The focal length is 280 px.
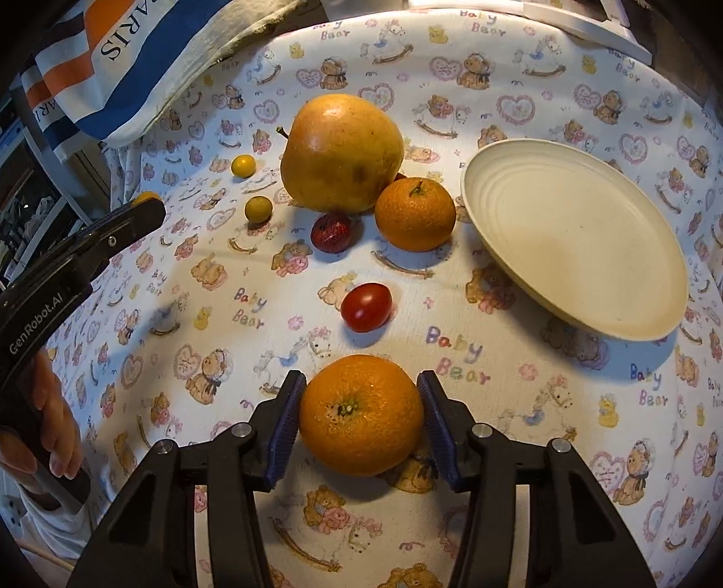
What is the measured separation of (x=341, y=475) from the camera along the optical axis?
0.113m

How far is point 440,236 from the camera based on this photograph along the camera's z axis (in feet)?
0.500

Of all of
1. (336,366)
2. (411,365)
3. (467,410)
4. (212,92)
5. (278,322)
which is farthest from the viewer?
(212,92)

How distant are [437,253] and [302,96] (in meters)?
0.225

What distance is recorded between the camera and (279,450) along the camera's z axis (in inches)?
2.89

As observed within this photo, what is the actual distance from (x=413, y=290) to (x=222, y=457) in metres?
0.129

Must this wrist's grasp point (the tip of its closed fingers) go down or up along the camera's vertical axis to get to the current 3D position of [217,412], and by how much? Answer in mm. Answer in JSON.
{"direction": "down", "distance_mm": 27}

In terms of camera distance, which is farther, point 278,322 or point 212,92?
point 212,92

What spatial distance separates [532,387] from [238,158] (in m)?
0.337

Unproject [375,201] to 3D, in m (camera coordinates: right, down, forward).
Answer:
(0.009, -0.067, 0.172)

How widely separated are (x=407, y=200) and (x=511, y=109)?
0.163 meters

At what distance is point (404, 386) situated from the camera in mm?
97

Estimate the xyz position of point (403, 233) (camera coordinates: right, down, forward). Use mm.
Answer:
(23, -40, 151)

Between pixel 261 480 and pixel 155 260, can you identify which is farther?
pixel 155 260

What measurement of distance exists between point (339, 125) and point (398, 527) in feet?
0.674

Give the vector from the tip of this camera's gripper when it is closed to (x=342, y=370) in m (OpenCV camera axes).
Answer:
(-0.008, -0.012, -0.027)

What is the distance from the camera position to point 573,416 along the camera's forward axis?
10.1 centimetres

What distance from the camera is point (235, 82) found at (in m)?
0.214

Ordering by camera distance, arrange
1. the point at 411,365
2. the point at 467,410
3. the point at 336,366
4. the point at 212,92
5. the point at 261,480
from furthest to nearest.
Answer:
the point at 212,92 > the point at 411,365 > the point at 336,366 > the point at 467,410 > the point at 261,480

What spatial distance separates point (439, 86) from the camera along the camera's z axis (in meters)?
0.183

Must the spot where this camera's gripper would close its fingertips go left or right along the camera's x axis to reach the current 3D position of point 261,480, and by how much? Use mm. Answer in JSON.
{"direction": "left", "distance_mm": 28}

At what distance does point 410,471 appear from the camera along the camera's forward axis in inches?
4.27

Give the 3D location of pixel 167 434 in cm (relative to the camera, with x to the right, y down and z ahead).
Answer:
(-12.9, 8.6, 13.6)

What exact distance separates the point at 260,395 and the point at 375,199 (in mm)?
136

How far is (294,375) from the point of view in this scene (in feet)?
0.354

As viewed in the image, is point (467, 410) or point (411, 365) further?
point (411, 365)

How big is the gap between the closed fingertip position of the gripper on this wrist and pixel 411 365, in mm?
26
